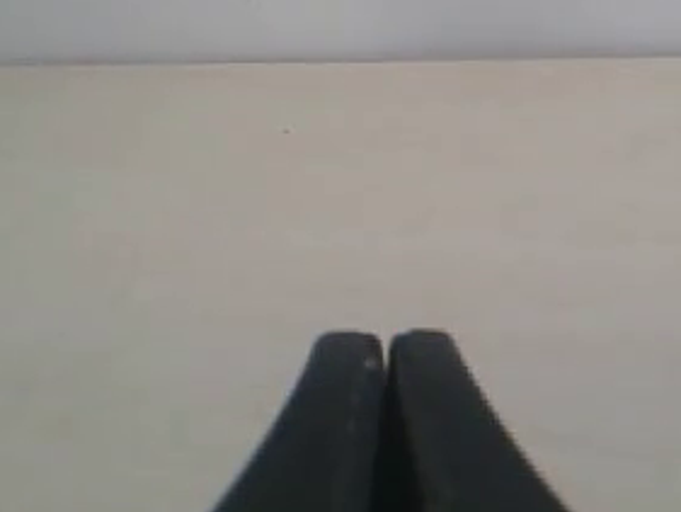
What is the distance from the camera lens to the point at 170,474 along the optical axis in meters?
0.49

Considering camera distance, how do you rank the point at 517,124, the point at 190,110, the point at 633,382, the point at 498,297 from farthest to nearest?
the point at 190,110 → the point at 517,124 → the point at 498,297 → the point at 633,382

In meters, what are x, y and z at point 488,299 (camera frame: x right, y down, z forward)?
(0.064, 0.019, 0.526)

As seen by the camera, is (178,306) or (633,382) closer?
(633,382)

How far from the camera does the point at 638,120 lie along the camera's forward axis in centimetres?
60.5

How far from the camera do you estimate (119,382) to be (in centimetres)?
53.6

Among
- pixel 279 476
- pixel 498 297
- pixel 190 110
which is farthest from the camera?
pixel 190 110

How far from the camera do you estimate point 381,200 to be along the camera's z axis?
0.60 meters

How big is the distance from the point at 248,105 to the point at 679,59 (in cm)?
24.7

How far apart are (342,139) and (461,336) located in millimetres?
174

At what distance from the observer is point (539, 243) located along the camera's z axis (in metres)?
0.55

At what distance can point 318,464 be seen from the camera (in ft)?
0.30

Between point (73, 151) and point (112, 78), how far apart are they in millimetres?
79

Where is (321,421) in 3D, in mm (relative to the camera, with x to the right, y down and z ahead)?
(-2, 13, 99)

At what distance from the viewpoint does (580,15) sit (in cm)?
65.4

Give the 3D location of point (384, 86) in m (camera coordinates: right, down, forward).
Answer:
(0.025, -0.097, 0.682)

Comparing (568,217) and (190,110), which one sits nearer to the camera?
(568,217)

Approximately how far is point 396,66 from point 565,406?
290 millimetres

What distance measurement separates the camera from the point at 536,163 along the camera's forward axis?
1.950 feet

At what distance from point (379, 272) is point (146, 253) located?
0.13 meters

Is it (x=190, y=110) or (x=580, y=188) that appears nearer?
(x=580, y=188)

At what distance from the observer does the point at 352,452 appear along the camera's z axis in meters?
0.10

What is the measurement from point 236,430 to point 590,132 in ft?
0.79
